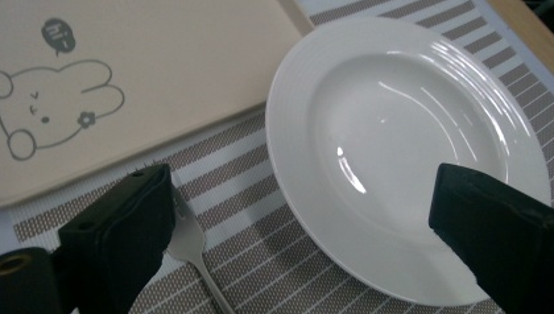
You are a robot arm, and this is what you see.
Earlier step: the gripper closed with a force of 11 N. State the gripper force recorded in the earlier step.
11 N
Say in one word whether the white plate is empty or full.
Empty
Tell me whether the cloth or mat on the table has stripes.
Yes, it has stripes.
Which sits further from the lens, the point at (16, 209) or the point at (367, 94)?
The point at (367, 94).
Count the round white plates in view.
One plate
Is the point at (210, 261) more remote from the camera than the point at (165, 100)?
Nope.
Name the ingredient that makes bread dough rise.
Yeast
